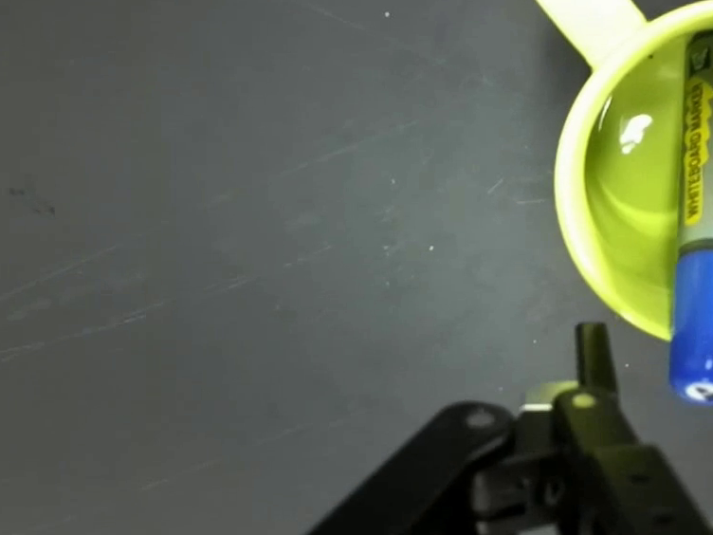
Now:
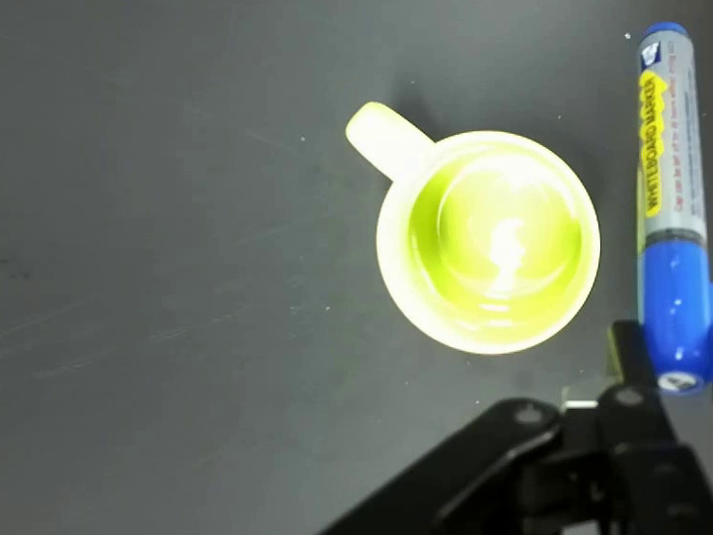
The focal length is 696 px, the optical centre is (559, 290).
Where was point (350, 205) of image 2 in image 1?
[454, 106]
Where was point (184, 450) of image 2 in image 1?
[264, 419]
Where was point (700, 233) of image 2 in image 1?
moved
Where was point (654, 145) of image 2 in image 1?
moved
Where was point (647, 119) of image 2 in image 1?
moved
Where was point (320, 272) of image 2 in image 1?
[419, 201]
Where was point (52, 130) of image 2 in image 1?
[53, 13]
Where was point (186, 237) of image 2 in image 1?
[242, 157]
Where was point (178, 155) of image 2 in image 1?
[221, 42]
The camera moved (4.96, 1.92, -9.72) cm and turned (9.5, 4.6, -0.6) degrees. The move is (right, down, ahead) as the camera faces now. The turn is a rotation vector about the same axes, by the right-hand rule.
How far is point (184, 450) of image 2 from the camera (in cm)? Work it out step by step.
In image 1: (264, 419)
Lens distortion: small
With the camera's turn undone = (264, 419) rotated by (-9.5, -4.6, 0.6) degrees = (177, 548)
Parallax in y = 548 − 450 = 98 px
Pixels from centre = 548 − 290 = 258 px
Depth = (focal length × move down − pixels from centre × move ahead) ÷ parallax = (696 × 1.92 − 258 × (-9.72)) ÷ 98 = (1336.32 − (-2507.76)) ÷ 98 = 3844.08 ÷ 98 = 39.2 cm
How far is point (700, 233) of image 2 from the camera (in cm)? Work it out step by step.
In image 1: it moved, so can't triangulate
Depth by eye ≈ 18.6 cm
